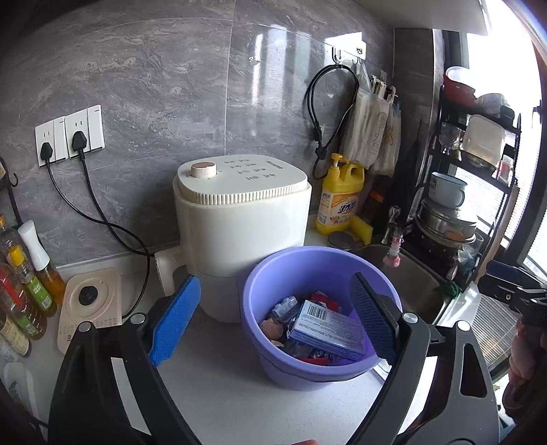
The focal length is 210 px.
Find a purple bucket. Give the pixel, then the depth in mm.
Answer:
[308,267], 316 mm

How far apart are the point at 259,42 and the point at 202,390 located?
664 mm

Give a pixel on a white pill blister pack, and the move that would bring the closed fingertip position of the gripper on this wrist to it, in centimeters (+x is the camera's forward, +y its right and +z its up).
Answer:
(285,305), offset (18.7, 2.1, -10.2)

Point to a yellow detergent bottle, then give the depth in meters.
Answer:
[340,195], 0.568 meters

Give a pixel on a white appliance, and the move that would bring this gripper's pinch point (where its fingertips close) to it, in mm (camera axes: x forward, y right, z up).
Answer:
[243,219], offset (119, -35, 35)

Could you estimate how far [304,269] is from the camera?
1.038 ft

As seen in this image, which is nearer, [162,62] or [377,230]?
[162,62]

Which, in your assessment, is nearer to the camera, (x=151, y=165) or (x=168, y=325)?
(x=168, y=325)

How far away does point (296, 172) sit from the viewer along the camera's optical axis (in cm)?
33.0

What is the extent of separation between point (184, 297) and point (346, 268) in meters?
0.26

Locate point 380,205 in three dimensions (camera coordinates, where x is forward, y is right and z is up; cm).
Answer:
(66.5, 37.4, 4.7)

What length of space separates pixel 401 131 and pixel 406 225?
32.3cm

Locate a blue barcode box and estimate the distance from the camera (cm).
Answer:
[328, 329], 24.8 cm

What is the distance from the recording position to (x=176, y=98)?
1.082 ft

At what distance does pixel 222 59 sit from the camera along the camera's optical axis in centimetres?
32.9

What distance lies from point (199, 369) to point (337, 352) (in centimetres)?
22.0

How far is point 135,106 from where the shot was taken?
0.29m

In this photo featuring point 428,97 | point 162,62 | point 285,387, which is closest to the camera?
point 285,387

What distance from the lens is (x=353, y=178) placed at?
57.4 cm

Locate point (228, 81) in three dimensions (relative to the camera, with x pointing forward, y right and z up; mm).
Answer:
(362, -92, 285)

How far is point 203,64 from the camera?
31.7cm

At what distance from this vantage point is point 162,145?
36.2cm
